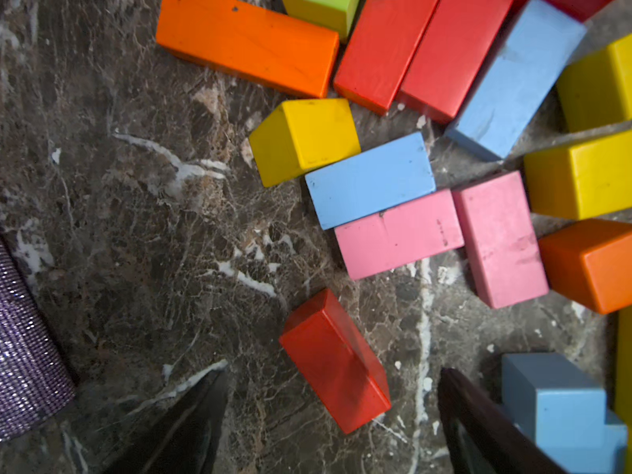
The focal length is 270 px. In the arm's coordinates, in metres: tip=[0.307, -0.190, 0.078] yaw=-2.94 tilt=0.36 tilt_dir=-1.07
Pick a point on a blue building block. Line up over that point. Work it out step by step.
Blue building block: pixel (544, 35)
Spot straight below the gripper: (335, 332)
Offset right in the image ≈ 0.091 m
Offset up in the image ≈ 0.126 m
Image right, in the arm's axes = (cos(yaw), sin(yaw)) = (cos(-2.94), sin(-2.94)) = (-0.980, -0.200)
Image up, in the arm's axes = (-sin(yaw), cos(yaw)) = (0.200, -0.980)
Move = offset right × image right + offset up × image up = 0.091 × (-0.980, -0.200) + 0.126 × (0.200, -0.980) = (-0.064, -0.142) m
New position = tip + move = (0.307, -0.190) + (-0.064, -0.142) = (0.243, -0.332) m
Distance to move = √((-0.064)² + (-0.142)²) = 0.156 m
Lined up to begin with (within 0.02 m)? 0.156 ≥ 0.02, so no
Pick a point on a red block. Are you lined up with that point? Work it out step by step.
Red block: pixel (391, 25)
Spot straight below the gripper: (335, 332)
Offset right in the image ≈ 0.024 m
Offset up in the image ≈ 0.134 m
Image right, in the arm's axes = (cos(yaw), sin(yaw)) = (cos(-2.94), sin(-2.94)) = (-0.980, -0.200)
Image up, in the arm's axes = (-sin(yaw), cos(yaw)) = (0.200, -0.980)
Move = offset right × image right + offset up × image up = 0.024 × (-0.980, -0.200) + 0.134 × (0.200, -0.980) = (0.003, -0.136) m
New position = tip + move = (0.307, -0.190) + (0.003, -0.136) = (0.310, -0.326) m
Distance to move = √(0.003² + (-0.136)²) = 0.136 m
Lined up (within 0.02 m)? 0.136 ≥ 0.02, so no
